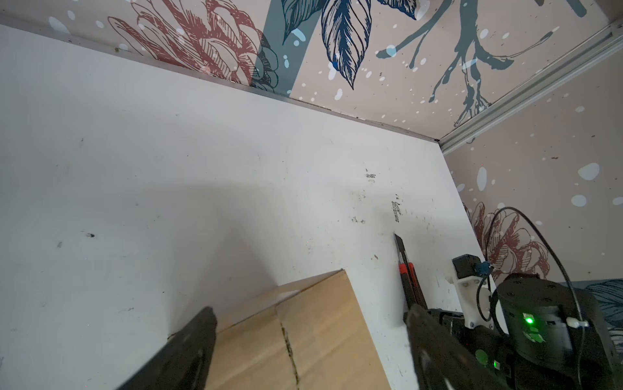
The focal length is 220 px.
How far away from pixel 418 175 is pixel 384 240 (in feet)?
0.790

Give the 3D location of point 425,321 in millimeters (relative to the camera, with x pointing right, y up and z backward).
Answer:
(43, -46, -82)

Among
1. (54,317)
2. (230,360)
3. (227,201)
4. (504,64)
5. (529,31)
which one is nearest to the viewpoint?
(230,360)

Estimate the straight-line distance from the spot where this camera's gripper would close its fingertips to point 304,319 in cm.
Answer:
6.4

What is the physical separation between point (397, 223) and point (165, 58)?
53.5 centimetres

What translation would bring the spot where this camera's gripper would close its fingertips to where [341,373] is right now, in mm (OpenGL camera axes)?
(22, -64, -52)

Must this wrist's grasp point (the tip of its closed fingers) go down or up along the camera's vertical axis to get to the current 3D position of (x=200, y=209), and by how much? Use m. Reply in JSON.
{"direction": "up", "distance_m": 0.026}

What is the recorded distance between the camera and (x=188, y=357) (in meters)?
0.074

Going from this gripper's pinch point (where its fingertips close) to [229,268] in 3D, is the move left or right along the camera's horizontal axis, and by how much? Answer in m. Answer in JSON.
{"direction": "left", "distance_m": 0.106}

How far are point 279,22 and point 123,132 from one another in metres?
0.289

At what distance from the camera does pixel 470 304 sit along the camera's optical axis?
30.8 cm

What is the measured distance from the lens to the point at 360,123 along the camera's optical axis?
553 mm

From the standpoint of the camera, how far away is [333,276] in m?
0.169

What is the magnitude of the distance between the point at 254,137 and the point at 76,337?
12.17 inches

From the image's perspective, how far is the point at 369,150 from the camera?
20.72 inches

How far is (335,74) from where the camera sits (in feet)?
1.565

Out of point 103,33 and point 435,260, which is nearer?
point 103,33

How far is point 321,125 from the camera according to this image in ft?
1.580

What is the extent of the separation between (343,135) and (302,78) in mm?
144

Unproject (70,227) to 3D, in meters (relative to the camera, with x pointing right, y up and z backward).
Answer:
(-0.258, -0.038, -0.235)

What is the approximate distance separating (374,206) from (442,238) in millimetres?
208

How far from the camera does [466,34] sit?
1.441 feet

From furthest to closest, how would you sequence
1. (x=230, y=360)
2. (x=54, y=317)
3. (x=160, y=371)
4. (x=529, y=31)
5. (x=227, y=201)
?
(x=529, y=31), (x=227, y=201), (x=54, y=317), (x=230, y=360), (x=160, y=371)

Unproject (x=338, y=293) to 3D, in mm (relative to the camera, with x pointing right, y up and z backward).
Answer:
(22, -73, -165)

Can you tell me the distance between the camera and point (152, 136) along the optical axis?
0.310 m

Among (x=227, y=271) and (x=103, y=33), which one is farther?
(x=103, y=33)

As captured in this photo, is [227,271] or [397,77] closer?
[227,271]
